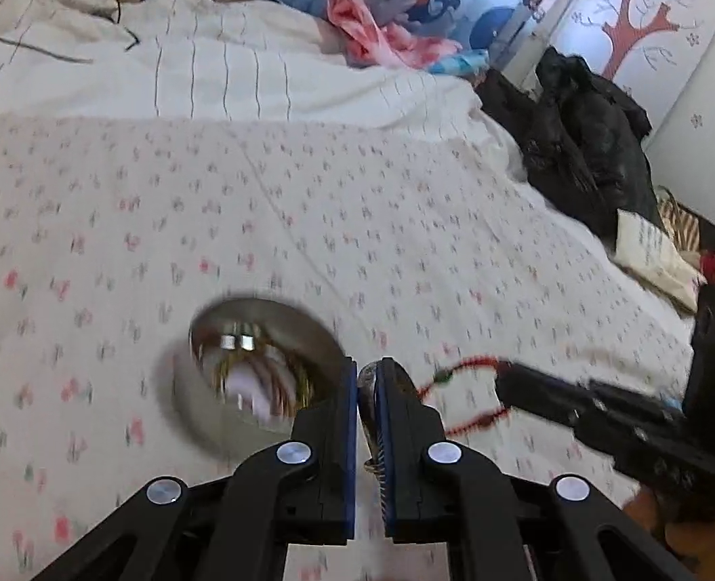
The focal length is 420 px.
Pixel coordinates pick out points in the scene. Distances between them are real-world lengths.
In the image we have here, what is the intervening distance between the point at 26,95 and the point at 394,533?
533mm

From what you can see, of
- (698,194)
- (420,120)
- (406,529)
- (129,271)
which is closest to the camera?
(406,529)

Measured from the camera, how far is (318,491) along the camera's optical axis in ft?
0.246

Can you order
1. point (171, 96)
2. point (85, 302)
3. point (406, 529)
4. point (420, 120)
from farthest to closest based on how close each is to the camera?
1. point (420, 120)
2. point (171, 96)
3. point (85, 302)
4. point (406, 529)

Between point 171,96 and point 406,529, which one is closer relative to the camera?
point 406,529

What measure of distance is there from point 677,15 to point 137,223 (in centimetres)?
193.0

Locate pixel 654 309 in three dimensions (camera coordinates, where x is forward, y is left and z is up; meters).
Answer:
(0.695, -0.602, -0.047)

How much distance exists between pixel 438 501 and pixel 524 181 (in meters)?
0.963

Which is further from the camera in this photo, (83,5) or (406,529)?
(83,5)

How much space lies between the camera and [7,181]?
248mm

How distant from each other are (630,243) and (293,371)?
0.827m

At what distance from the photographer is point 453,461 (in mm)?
78

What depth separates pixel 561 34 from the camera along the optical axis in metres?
1.448

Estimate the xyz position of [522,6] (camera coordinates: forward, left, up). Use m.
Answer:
(1.154, -0.594, 1.004)

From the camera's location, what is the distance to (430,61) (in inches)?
39.94

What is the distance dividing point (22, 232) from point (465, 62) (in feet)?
3.787

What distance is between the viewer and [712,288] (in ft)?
0.597

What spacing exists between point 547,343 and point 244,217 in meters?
0.355

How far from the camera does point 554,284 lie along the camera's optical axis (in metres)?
0.546

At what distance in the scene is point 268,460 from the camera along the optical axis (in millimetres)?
79

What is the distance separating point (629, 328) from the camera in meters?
0.563

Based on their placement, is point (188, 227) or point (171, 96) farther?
point (171, 96)

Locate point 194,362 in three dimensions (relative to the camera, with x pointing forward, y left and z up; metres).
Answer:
(0.196, 0.081, -0.036)
